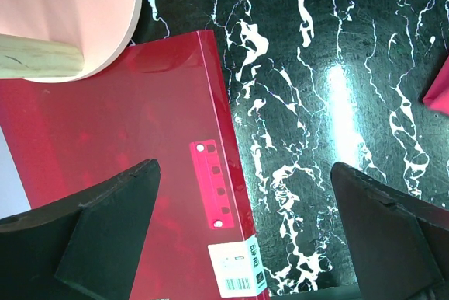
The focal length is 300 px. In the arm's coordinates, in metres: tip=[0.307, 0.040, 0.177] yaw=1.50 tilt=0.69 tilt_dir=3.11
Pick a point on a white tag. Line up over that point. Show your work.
White tag: pixel (236, 262)
Going straight down, the gripper lands at: (252, 122)
Gap right in the picture: about -0.015 m
Gap up in the picture: about -0.156 m
Picture right, in the arm's axes = (cos(yaw), sin(yaw)) = (cos(1.50), sin(1.50)) = (0.071, 0.997)
Picture up, in the arm's axes = (-sin(yaw), cos(yaw)) = (-0.997, 0.071)
Move = gap right * picture right + gap up * picture up = -0.015 * (0.071, 0.997) + (-0.156) * (-0.997, 0.071) = (0.154, -0.026) m
Goal = tip + move = (0.307, 0.040) + (0.154, -0.026) = (0.461, 0.014) m
Length of the move = sqrt(0.154^2 + (-0.026)^2) = 0.156 m
Lined up before the move (within 0.02 m)? 0.156 >= 0.02, so no
